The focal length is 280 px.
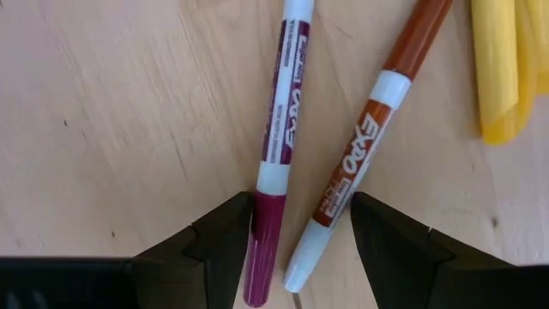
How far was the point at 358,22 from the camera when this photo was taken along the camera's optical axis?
101mm

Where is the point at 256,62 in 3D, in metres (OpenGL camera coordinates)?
(-0.007, 0.036, -0.103)

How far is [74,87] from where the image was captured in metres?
0.105

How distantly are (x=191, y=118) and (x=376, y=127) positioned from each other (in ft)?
0.225

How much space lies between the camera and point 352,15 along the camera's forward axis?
0.329 feet

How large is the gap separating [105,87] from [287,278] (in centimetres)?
10.3

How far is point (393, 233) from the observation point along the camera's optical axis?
7.3 centimetres

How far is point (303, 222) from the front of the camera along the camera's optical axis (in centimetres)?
11.3

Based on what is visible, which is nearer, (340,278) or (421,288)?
(421,288)

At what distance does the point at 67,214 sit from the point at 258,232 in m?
0.080

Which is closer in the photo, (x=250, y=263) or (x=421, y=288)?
(x=421, y=288)

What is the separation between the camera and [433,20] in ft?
0.308

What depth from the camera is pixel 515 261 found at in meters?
0.116

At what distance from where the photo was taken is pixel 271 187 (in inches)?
3.88

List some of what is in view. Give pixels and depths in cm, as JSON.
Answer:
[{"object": "maroon marker", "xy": [273, 163], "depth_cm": 9.7}]

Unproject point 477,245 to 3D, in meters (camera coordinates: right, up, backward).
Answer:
(0.084, -0.036, -0.115)

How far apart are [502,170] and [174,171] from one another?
0.131 meters
